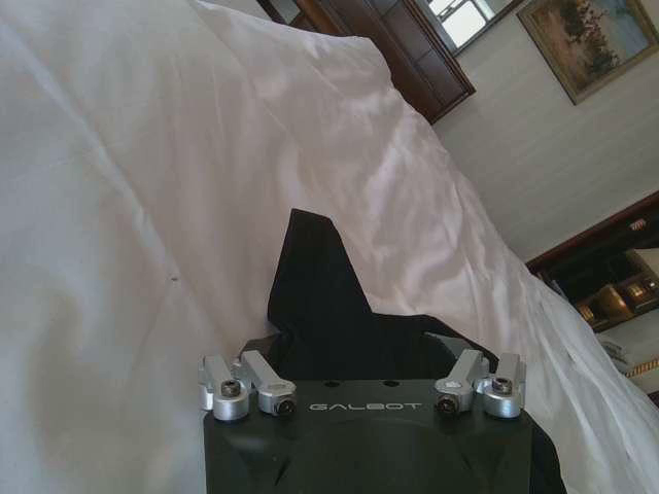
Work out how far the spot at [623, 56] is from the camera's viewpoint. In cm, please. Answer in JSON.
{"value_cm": 279.0}
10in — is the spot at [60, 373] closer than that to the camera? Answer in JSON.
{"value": true}
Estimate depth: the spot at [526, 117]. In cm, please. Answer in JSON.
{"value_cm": 307.6}
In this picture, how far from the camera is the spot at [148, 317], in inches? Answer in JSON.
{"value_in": 5.9}
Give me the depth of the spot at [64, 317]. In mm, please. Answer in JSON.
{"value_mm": 121}
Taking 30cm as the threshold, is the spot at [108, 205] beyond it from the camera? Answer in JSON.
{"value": false}
